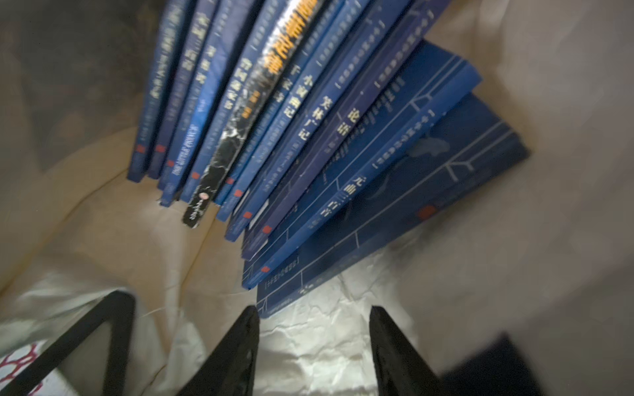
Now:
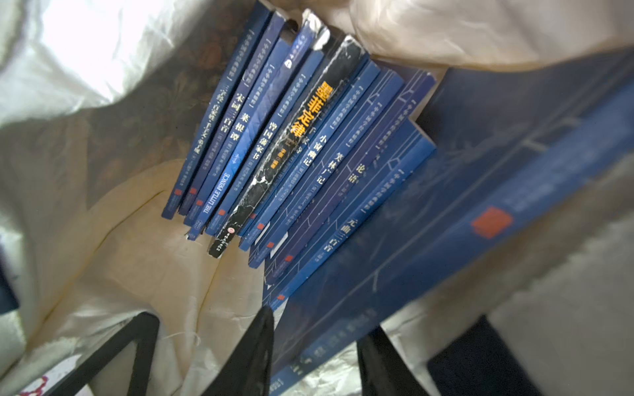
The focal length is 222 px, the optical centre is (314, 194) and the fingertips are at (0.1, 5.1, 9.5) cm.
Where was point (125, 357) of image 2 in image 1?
[99, 338]
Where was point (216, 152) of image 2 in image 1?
[182, 98]
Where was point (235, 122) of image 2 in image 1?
[200, 57]
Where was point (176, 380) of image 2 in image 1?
[160, 358]
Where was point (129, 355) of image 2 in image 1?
[104, 336]
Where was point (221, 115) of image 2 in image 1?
[181, 45]
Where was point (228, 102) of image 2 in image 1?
[187, 25]
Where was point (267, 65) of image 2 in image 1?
out of view
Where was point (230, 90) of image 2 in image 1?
[187, 6]
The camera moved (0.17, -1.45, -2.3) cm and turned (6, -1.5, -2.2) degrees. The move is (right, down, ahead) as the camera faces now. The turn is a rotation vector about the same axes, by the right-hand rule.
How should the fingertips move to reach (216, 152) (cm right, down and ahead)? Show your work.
In image 1: (182, 98)
Lens distortion: small, but non-square pixels can throw off triangulation
Estimated depth: about 16.5 cm
Right of the camera: about -7.3 cm
Down from the camera: about -2.9 cm
From the fingertips = (right, down, depth) - fingertips = (-7.3, -2.9, 16.5) - (0.1, 5.1, 9.5) = (-7.4, -8.0, 7.0) cm
Is that point where the fingertips would close? no
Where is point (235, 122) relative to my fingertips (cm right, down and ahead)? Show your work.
In image 1: (200, 57)
Lens distortion: small
Corrected for the turn = (200, 57) rotated by (-6, 1.5, 2.2) degrees = (218, 85)
Disparity in y = 85 - 122 = -37 px
Pixels from centre = 85 - 194 = -109 px
Depth = (focal length * move down - pixels from centre * move ahead) / disparity = (222 * (-1.45) - (-109) * (-2.3)) / (-37) = (-321.9 - 250.7) / (-37) = -572.6 / (-37) = 15.5 cm
Right of the camera: about -5.5 cm
Down from the camera: about -4.7 cm
From the fingertips = (right, down, depth) - fingertips = (-5.5, -4.7, 15.5) - (0.1, 5.1, 9.5) = (-5.6, -9.8, 6.0) cm
Is that point where the fingertips would close? no
